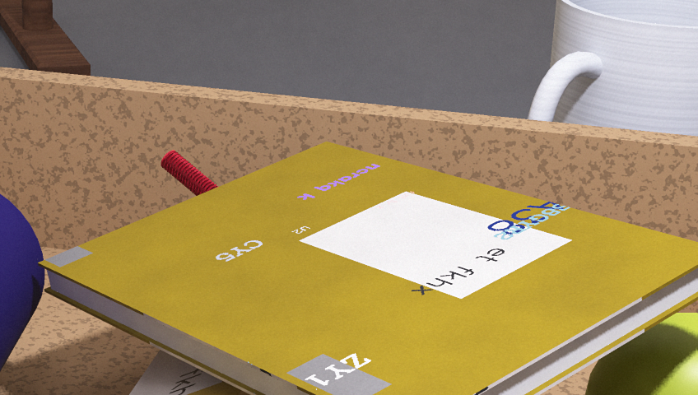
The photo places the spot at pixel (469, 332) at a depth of 15.8 inches.
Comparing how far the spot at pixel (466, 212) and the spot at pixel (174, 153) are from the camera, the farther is the spot at pixel (174, 153).
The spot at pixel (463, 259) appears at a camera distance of 17.5 inches.
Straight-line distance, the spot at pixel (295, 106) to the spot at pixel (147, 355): 4.6 inches.
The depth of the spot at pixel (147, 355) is 21.7 inches.
